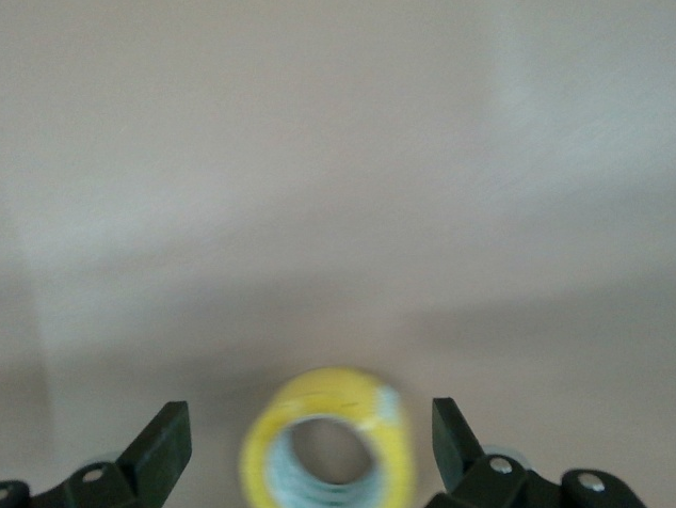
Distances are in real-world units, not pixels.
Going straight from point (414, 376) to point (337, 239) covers 4.5 in.
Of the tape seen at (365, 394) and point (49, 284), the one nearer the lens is the tape seen at (365, 394).
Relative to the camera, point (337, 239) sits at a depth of 11.8 in.
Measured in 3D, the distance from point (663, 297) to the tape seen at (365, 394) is 8.2 in.
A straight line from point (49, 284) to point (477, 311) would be 13.2 in long.
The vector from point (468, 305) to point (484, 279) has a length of 0.9 in.
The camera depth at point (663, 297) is 10.7 in.
